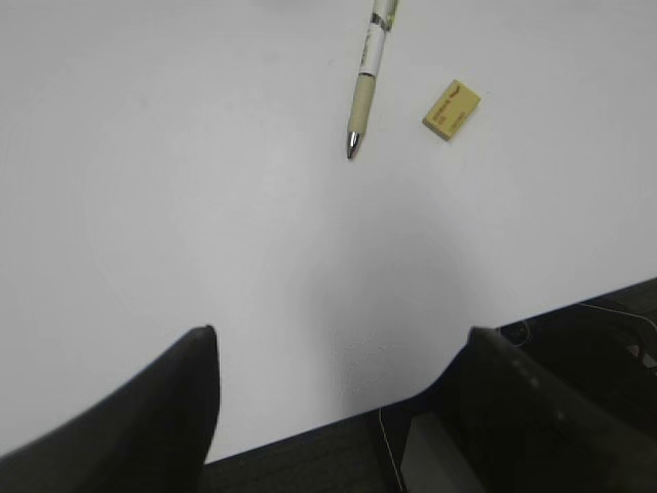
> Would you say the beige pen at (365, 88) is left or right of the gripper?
right
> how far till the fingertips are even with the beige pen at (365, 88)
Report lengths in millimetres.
~214 millimetres
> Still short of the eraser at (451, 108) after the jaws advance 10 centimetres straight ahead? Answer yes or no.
yes
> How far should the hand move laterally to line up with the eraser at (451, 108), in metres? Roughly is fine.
0.07 metres right
